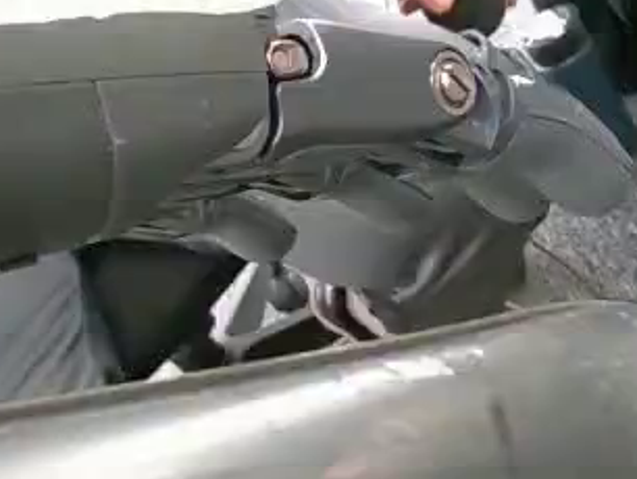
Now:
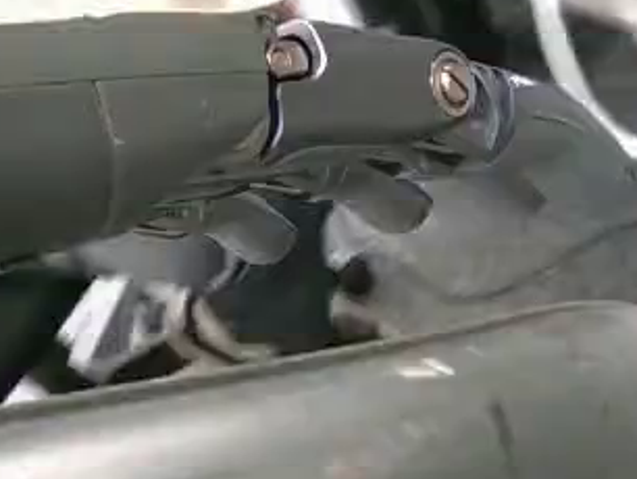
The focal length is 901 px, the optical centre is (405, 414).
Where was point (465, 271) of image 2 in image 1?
[628, 273]
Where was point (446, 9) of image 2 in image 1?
out of view
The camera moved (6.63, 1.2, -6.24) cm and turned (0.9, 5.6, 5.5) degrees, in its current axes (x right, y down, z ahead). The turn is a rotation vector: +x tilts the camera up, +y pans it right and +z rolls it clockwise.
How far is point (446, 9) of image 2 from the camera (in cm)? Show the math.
Same point in image 1: out of view, so can't triangulate
Depth ≈ 122.7 cm
